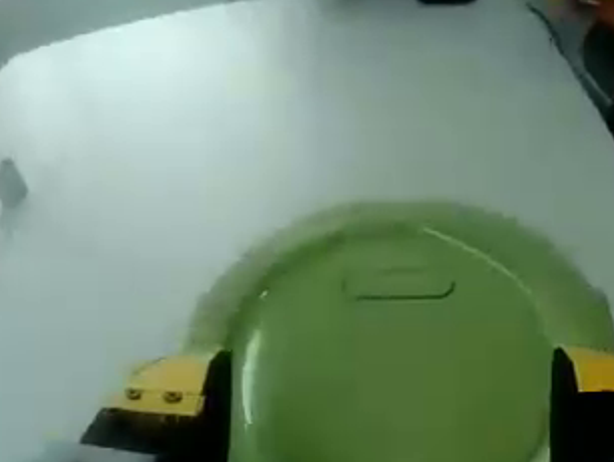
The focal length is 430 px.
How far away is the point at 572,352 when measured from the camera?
0.097m

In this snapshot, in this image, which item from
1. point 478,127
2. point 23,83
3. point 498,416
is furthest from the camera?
point 23,83

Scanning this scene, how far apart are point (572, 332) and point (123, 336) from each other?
0.823 ft

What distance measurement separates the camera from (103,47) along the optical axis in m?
0.707

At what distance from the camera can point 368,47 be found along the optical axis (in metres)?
0.472

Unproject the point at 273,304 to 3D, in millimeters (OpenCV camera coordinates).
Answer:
(-14, 29, 169)

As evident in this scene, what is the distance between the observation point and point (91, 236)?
329 millimetres

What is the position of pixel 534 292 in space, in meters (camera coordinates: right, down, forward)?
(0.085, 0.025, 0.143)

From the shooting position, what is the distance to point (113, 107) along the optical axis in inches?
19.47

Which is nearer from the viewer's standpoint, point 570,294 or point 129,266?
point 570,294

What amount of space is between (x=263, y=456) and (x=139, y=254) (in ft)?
0.696

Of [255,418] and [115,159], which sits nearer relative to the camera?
[255,418]

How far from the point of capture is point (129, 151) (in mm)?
408

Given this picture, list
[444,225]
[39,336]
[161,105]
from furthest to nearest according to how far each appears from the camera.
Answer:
1. [161,105]
2. [39,336]
3. [444,225]

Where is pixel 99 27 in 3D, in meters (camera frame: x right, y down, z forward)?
(-0.779, -0.689, 1.273)

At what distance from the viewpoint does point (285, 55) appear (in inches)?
19.45

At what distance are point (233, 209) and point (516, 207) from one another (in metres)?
0.203

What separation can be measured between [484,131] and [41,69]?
873 mm

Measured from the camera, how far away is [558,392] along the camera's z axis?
0.094 m

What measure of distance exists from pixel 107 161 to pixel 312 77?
0.779ft

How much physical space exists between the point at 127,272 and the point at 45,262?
98 mm

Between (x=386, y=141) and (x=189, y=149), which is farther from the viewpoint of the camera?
(x=189, y=149)

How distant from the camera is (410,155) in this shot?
0.318 metres
